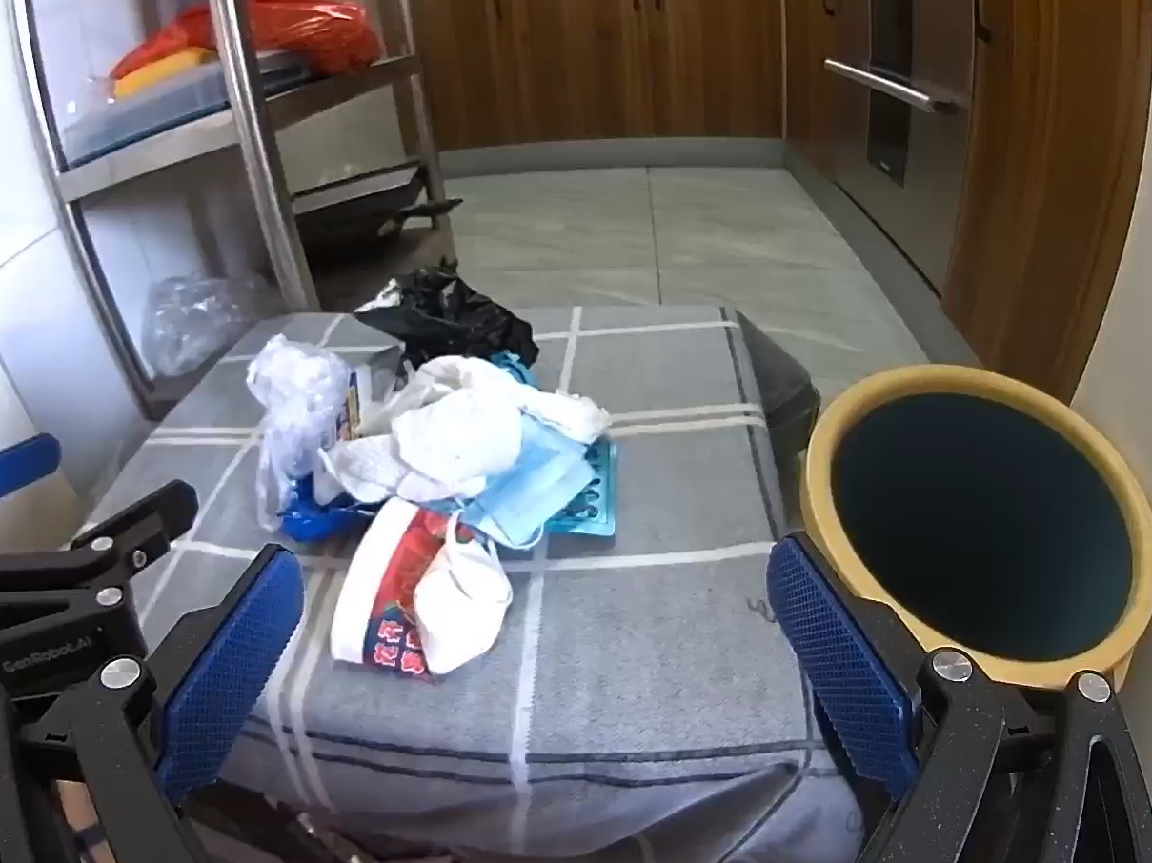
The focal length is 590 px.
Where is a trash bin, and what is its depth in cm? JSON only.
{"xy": [962, 500], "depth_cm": 37.1}
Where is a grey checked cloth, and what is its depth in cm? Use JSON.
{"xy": [629, 775], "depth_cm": 21.3}
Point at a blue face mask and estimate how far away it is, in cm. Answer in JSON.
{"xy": [549, 474], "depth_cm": 31.0}
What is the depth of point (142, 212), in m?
0.743
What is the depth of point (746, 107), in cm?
153.3
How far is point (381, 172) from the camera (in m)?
1.067
